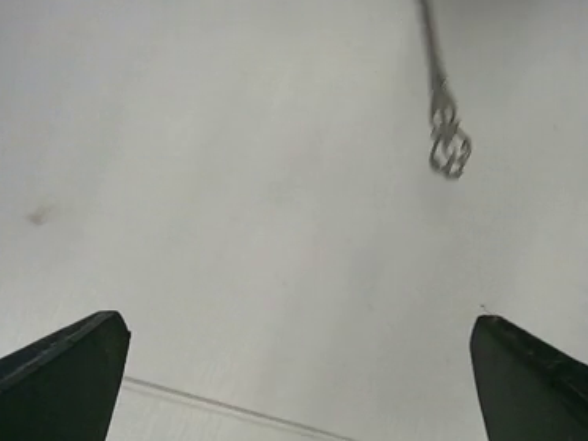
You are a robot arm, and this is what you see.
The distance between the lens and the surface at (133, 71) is 474 millimetres.
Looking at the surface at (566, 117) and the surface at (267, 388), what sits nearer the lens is the surface at (267, 388).
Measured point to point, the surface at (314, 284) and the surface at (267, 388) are 84 millimetres apart.
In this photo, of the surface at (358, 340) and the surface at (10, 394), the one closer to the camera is the surface at (10, 394).
